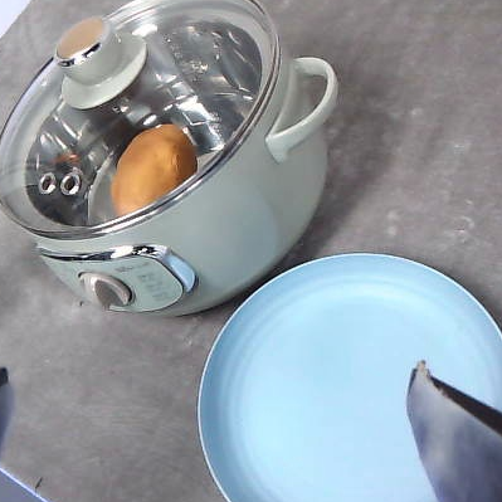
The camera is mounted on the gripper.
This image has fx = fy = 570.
[request] How far should you strafe to line up with the light-blue plate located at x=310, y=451?
[reply] 2.5 inches to the right
[request] Determine if the lid is positioned left of the end effector. (Y/N)
[reply] Y
[request] Robot, how far forward along the approach axis is the lid from your fingertips?
[reply] 15.3 inches
[request] remaining TCP advance to the light-blue plate?
[reply] 7.3 inches
